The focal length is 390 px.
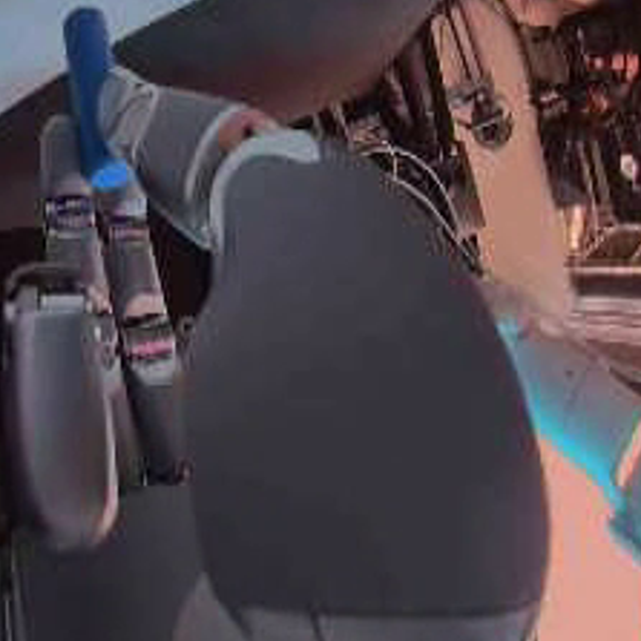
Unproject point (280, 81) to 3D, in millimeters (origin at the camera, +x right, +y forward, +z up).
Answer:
(-36, 387, 206)

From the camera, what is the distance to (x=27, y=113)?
0.605 ft

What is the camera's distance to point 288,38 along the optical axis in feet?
0.954

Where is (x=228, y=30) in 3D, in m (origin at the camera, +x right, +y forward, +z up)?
(-0.056, 0.228, 0.159)

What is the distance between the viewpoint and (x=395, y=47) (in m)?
0.431

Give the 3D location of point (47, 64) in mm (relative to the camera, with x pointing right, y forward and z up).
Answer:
(-142, 151, 110)

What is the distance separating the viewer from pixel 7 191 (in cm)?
27.8

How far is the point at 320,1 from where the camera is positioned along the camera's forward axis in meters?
0.251

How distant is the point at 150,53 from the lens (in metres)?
0.205

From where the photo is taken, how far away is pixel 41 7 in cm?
11.0

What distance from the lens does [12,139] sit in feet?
0.665

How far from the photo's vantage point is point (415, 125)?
578 mm
